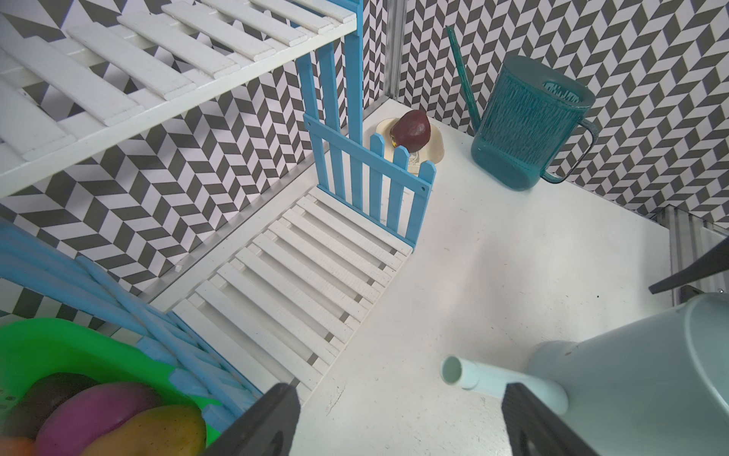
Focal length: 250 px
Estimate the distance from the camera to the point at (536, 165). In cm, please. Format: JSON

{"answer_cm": 49.5}

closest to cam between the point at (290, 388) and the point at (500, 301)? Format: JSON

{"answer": "point at (290, 388)"}

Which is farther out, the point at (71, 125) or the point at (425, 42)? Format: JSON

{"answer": "point at (425, 42)"}

